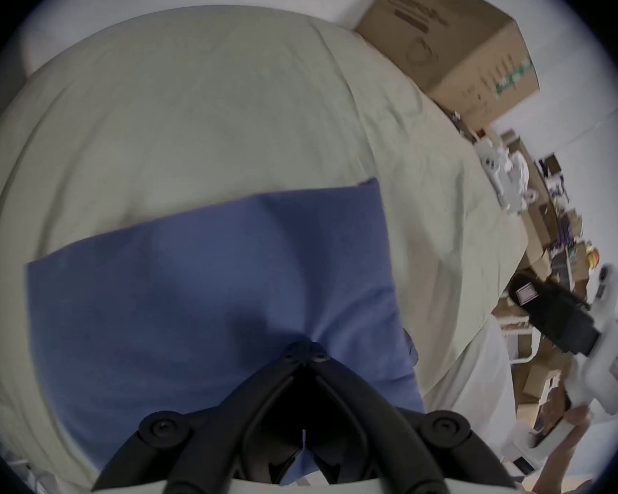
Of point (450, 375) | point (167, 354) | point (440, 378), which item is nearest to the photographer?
point (167, 354)

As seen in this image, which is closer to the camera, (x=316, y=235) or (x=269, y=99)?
(x=316, y=235)

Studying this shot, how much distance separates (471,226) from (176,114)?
43.1 centimetres

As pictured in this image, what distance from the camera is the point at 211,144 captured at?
149 millimetres

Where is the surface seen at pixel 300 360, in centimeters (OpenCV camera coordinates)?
(-0.4, 5.2, 8.5)

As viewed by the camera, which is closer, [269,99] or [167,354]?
[167,354]

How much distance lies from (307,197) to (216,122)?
4.55 inches

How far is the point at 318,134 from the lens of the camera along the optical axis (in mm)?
198

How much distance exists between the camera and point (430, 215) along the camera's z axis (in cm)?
22.9

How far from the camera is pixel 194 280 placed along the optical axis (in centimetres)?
11.4

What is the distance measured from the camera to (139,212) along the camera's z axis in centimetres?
11.3

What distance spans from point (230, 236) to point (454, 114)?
92.3cm

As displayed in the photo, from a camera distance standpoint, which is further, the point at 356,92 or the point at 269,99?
the point at 356,92

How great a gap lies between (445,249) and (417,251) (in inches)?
2.42

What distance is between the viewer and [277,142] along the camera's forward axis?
0.174 meters

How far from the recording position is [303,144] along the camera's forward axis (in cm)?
18.5

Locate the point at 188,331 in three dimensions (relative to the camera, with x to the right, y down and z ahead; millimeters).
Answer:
(-75, 51, 105)

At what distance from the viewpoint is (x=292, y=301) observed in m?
0.133

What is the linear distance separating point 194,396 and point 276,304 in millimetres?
86

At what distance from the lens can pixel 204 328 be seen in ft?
0.359

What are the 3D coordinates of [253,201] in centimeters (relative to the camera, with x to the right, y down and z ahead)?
(-4.0, -3.3, 14.3)

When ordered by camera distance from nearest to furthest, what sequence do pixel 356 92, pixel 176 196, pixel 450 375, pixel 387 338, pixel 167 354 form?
1. pixel 167 354
2. pixel 176 196
3. pixel 387 338
4. pixel 450 375
5. pixel 356 92

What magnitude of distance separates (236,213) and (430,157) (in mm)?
322
